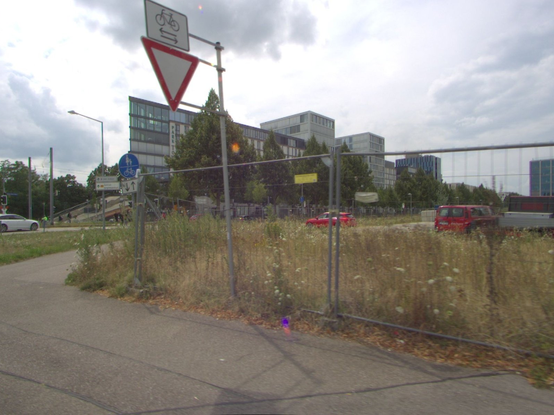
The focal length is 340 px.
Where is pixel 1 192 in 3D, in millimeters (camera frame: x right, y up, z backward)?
(-47024, 2510, -55115)

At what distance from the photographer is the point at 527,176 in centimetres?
317

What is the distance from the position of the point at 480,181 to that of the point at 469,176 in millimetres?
184

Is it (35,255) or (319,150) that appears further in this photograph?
(319,150)

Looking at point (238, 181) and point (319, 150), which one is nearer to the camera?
point (238, 181)

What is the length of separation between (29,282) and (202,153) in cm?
3055

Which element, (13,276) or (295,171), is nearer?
(13,276)

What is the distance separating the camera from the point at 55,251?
1311 centimetres

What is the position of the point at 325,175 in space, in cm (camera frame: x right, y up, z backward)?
(706, 451, -5097)

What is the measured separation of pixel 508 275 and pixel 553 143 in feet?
4.98

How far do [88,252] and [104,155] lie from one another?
27369 millimetres

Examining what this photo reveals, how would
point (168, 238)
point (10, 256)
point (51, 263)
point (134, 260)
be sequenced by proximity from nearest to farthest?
point (134, 260)
point (168, 238)
point (51, 263)
point (10, 256)

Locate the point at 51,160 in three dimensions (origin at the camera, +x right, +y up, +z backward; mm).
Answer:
(-25800, 5199, -37384)

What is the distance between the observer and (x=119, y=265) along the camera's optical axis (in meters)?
6.00

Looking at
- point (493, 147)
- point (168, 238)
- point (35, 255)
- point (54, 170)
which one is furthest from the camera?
point (54, 170)

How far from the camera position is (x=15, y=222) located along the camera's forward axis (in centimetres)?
2771

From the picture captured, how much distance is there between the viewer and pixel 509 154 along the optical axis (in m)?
3.16

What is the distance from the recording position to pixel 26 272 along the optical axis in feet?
27.0

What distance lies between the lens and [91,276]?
20.8ft

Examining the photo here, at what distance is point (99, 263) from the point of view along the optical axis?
260 inches

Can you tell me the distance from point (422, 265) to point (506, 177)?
1.12 metres

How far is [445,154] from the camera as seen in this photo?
11.3 ft

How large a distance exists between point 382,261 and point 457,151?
1338mm
